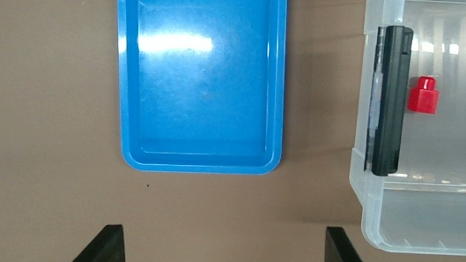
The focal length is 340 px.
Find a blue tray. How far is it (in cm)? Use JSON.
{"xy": [203, 25], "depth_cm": 55.9}
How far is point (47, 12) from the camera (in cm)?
55.9
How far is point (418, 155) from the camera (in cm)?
58.5
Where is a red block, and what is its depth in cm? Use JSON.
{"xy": [424, 96], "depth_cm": 53.5}
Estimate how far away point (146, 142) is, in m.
0.59
